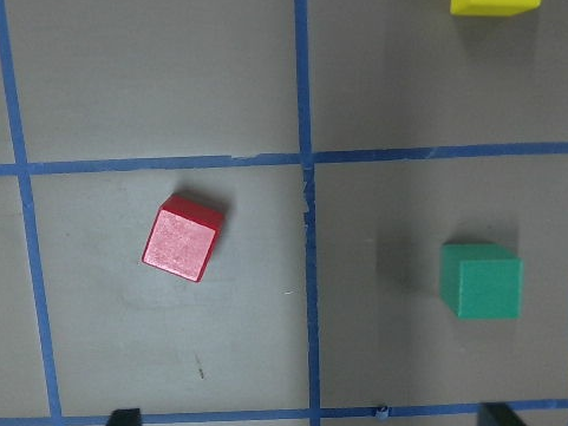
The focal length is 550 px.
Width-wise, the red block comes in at 0.05 m.
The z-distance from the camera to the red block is 0.42 m.
